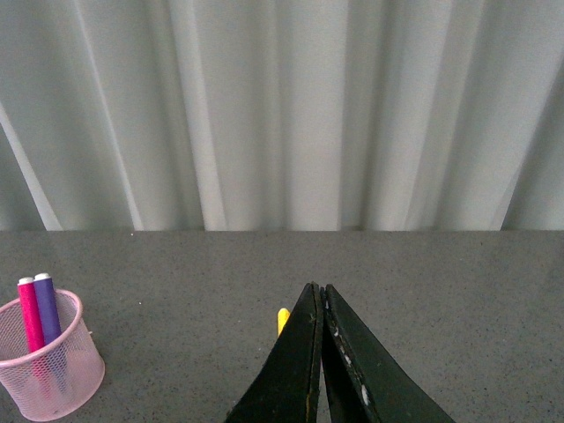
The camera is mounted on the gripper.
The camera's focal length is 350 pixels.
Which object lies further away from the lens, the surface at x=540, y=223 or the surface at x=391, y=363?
The surface at x=540, y=223.
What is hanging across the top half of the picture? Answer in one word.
Curtain
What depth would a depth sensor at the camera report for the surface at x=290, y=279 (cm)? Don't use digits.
Fifty-two centimetres.
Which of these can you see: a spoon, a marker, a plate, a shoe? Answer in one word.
Marker
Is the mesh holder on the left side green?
No, it's pink.
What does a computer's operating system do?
It manages the computer's hardware and lets other programs run on it.
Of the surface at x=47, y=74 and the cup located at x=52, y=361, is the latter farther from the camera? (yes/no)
No.
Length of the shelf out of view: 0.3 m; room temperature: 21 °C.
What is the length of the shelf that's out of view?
The shelf is 0.3 m long.
